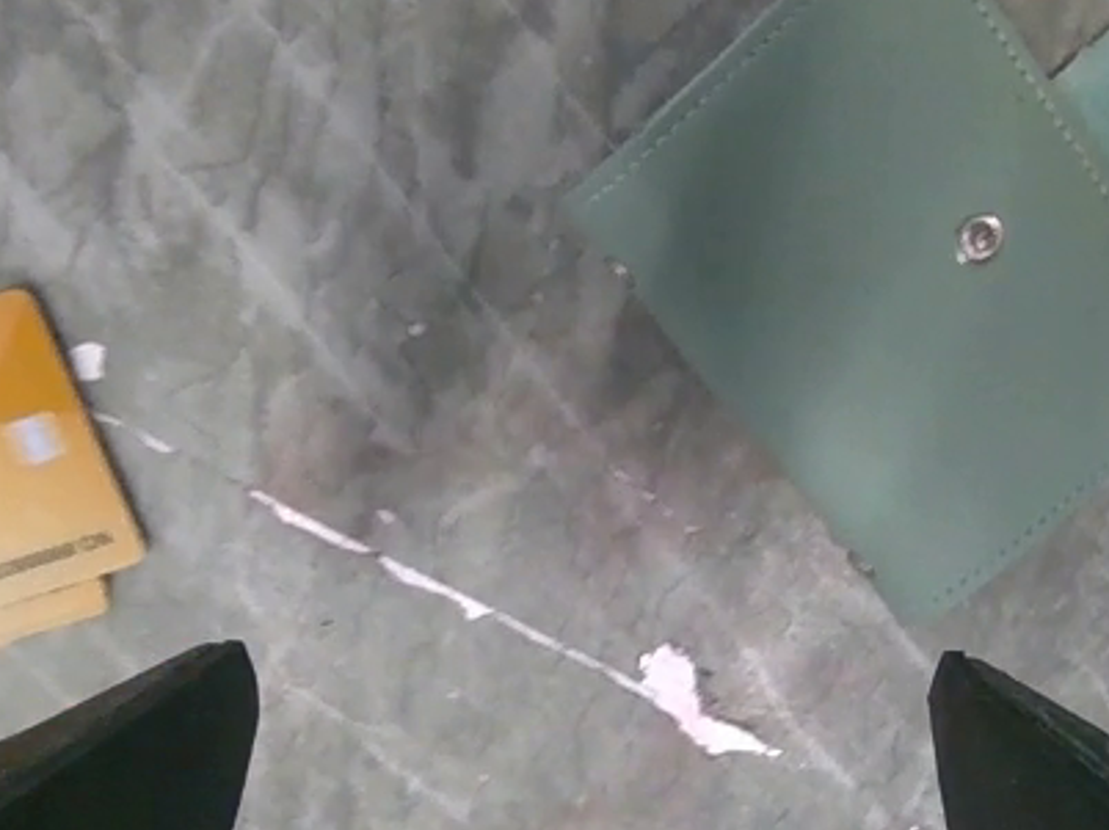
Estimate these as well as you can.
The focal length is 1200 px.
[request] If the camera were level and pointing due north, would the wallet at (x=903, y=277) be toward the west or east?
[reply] east
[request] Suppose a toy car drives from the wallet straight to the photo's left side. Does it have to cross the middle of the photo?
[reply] yes
